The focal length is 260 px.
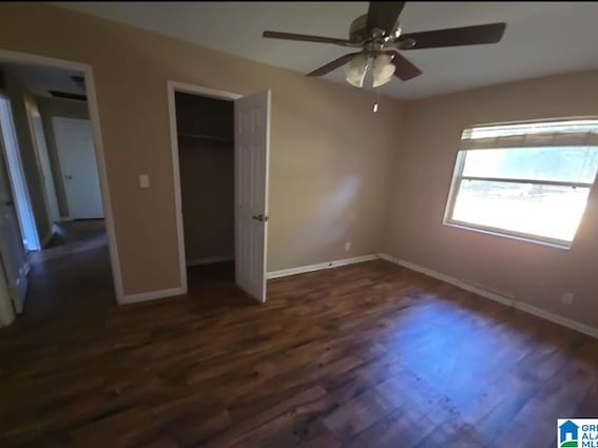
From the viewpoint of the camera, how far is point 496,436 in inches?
58.6

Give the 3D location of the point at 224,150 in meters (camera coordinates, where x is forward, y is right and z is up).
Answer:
(3.63, -1.05, 1.03)

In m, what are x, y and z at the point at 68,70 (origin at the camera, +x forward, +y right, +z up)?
(1.96, -1.76, 1.17)

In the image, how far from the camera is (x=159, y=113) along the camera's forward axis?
2.31m

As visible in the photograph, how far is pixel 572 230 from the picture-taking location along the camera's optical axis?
261 centimetres

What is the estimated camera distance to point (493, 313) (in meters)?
2.76

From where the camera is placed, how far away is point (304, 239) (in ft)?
11.3

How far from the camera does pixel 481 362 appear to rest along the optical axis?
206 cm

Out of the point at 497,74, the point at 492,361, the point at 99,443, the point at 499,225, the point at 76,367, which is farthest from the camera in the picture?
the point at 499,225

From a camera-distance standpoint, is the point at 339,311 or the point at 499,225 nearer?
the point at 339,311

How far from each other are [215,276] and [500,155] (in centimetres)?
367

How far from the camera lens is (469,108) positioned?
314 cm

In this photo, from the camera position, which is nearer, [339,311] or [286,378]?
[286,378]

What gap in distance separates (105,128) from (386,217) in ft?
12.2

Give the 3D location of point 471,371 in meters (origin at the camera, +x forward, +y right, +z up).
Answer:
(1.95, 1.27, -1.09)

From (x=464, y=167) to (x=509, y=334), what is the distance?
1.98 metres

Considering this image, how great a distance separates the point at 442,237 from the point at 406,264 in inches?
26.6

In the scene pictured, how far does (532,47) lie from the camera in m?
2.02

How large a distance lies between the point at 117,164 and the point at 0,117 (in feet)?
7.75

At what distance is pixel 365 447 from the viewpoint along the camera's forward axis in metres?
1.38

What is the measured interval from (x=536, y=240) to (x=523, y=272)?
36 centimetres

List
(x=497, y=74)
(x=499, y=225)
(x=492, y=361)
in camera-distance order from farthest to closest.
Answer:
(x=499, y=225) → (x=497, y=74) → (x=492, y=361)

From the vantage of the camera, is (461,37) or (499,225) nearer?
(461,37)
